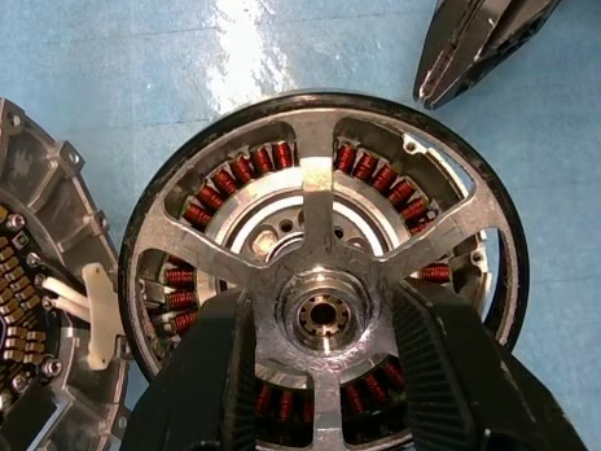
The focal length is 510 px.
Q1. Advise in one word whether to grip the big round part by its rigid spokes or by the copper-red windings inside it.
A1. Spokes

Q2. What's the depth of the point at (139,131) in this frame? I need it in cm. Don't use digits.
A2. eighteen centimetres

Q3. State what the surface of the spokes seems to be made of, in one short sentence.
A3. The spokes seem to be made of bare silvery metal.

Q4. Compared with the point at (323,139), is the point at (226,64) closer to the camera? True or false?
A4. false

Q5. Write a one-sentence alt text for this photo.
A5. A gripper's dark fingers reach over a round motor part on a blue surface, with another machine part at the left.

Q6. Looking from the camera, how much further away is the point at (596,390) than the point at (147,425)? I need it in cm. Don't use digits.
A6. ten centimetres

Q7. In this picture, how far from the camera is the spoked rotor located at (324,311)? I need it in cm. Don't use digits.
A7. ten centimetres

